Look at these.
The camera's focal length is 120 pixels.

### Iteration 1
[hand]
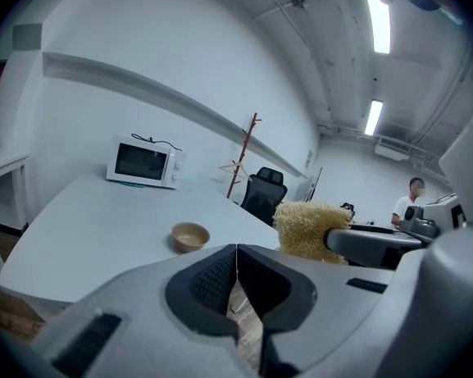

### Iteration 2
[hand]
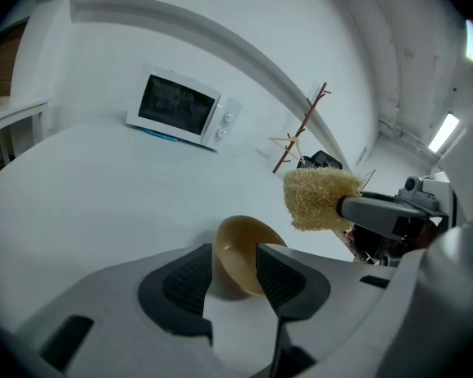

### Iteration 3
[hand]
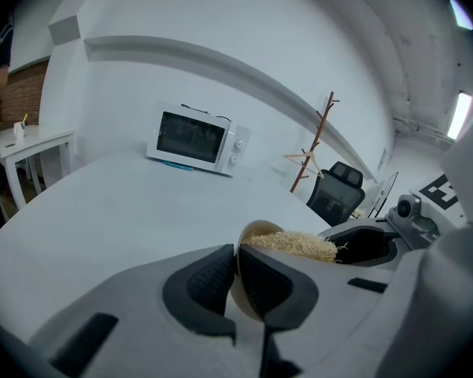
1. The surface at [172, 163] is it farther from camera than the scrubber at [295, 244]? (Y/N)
Y
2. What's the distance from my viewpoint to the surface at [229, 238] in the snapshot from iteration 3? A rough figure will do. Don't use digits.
twenty-six centimetres
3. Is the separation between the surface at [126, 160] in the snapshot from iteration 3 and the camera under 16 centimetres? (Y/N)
N
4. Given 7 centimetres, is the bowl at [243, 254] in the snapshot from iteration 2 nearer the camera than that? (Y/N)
N
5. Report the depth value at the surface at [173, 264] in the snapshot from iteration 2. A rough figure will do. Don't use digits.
six centimetres
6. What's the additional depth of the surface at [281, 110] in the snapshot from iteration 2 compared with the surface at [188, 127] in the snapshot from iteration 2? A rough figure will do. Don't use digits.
fifty-nine centimetres
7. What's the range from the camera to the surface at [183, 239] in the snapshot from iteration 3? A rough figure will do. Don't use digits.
twenty-two centimetres
